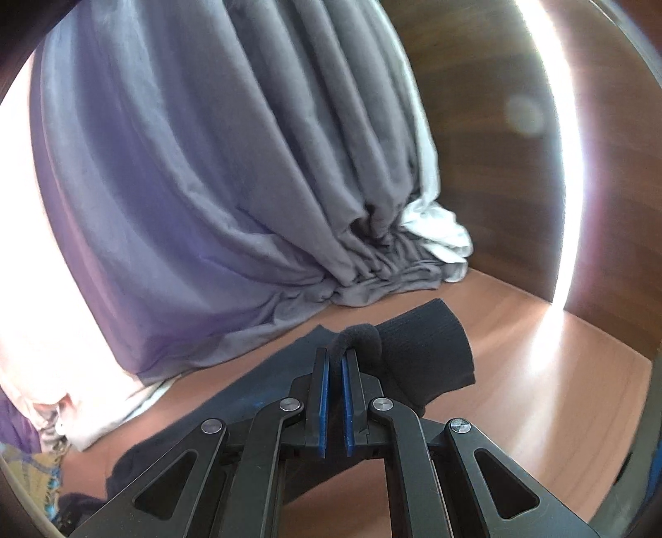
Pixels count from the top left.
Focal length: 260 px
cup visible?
No.
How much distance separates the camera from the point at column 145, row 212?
33.9 centimeters.
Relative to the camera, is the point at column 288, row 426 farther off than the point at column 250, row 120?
No.
